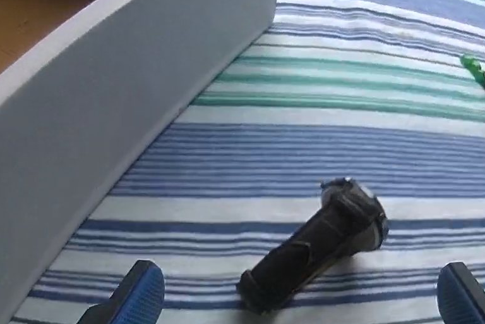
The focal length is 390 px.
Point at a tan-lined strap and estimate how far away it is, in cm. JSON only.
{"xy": [316, 244], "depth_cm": 16.0}
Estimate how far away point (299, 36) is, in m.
0.296
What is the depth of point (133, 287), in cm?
9.9
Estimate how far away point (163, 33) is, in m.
0.176
